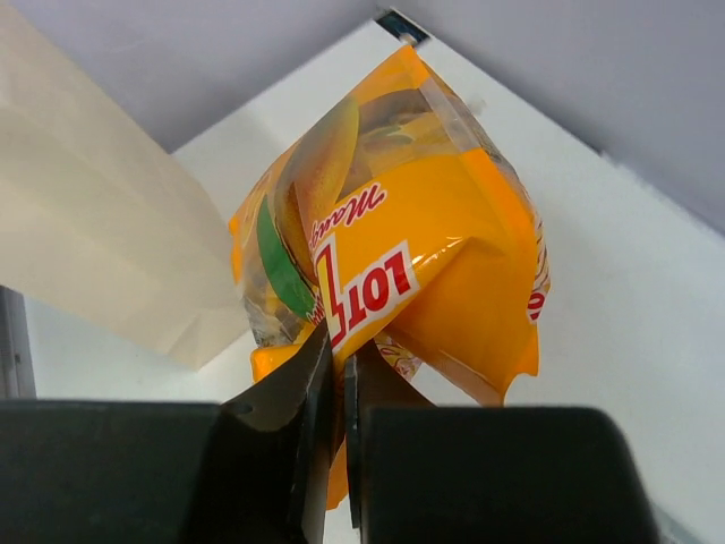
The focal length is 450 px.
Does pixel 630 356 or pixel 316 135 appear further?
pixel 630 356

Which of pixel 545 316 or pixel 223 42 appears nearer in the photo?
pixel 545 316

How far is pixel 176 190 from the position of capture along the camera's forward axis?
431 millimetres

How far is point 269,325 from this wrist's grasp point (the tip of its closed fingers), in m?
0.03

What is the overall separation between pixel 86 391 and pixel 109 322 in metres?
0.22

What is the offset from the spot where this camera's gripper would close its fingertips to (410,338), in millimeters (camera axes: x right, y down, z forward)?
(19, 0, -28)

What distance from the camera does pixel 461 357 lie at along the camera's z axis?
11.8 cm

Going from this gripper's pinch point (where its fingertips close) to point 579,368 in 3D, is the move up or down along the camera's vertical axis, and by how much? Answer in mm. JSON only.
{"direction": "down", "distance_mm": 63}

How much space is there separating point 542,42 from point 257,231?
17.29 inches

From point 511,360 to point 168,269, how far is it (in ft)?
1.09

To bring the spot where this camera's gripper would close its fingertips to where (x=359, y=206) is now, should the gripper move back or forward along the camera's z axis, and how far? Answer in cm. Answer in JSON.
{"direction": "back", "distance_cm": 3.2}

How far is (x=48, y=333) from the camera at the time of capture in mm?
585

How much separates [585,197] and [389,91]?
38.5cm

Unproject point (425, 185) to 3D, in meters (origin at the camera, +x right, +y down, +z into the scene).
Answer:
(0.015, -0.023, 0.109)

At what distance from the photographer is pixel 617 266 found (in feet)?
1.37

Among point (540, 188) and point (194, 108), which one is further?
point (194, 108)

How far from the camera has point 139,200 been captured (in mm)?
322

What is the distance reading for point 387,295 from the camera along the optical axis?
0.10m

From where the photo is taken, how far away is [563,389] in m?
0.38

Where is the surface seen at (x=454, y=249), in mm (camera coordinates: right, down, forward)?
(20, -6, 96)

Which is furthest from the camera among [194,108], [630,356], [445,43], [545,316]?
[194,108]

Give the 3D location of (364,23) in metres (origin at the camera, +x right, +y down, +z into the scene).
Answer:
(0.002, -0.423, 0.730)

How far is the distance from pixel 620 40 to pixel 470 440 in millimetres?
462

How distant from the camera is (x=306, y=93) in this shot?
0.66 meters

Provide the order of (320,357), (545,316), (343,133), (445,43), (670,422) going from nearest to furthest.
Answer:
(320,357)
(343,133)
(670,422)
(545,316)
(445,43)

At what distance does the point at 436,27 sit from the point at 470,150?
0.62m

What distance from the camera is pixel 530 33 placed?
47.1 centimetres
